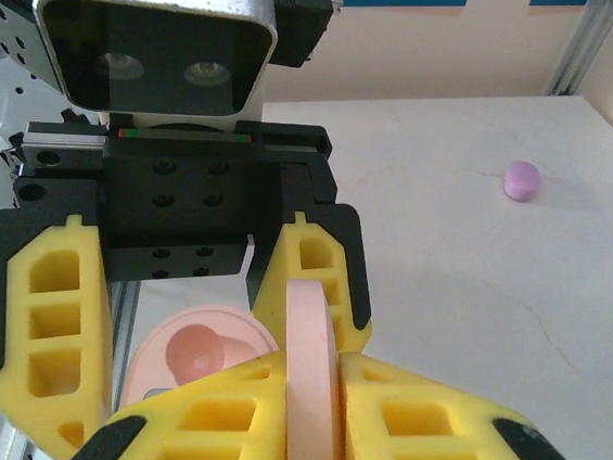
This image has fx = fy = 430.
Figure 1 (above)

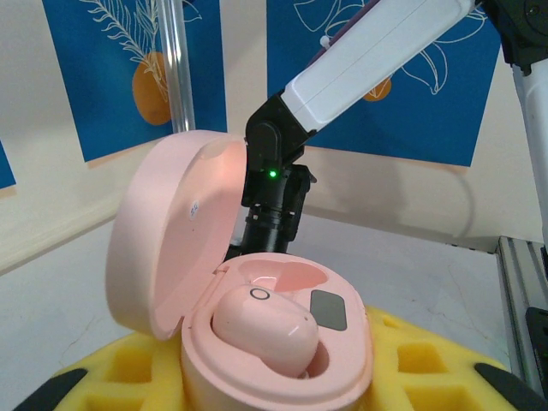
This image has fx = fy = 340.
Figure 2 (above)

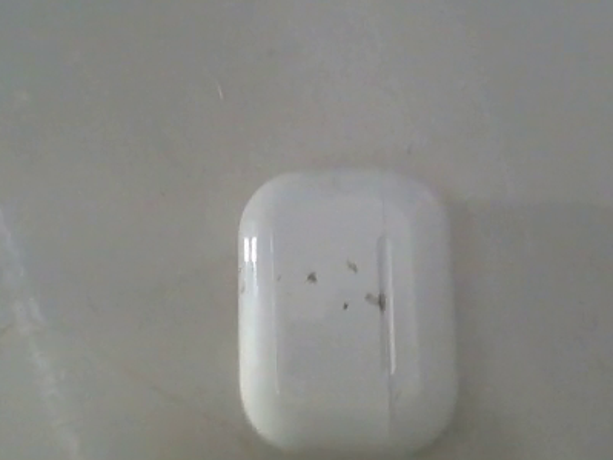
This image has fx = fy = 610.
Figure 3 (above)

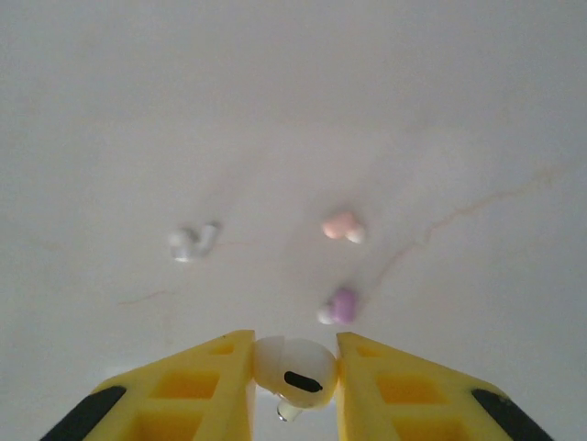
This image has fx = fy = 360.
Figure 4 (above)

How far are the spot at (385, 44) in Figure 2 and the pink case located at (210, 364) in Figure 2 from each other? 30.0 cm
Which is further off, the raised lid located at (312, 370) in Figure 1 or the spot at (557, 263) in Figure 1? the spot at (557, 263) in Figure 1
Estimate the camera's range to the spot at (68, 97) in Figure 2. 60.2 cm
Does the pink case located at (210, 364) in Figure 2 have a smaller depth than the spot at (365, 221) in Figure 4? yep
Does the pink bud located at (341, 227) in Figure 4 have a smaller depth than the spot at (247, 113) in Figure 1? nope
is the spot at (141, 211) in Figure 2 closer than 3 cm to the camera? nope
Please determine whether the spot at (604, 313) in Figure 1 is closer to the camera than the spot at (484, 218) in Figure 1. yep
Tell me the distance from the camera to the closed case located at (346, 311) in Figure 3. 12.2 cm
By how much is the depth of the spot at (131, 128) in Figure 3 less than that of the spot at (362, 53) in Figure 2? 14.9 cm
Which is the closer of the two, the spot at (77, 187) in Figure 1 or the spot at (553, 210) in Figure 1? the spot at (77, 187) in Figure 1
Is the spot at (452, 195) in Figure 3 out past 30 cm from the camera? nope
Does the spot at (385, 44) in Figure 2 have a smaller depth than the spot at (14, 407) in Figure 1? nope
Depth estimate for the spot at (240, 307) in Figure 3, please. 12.9 cm
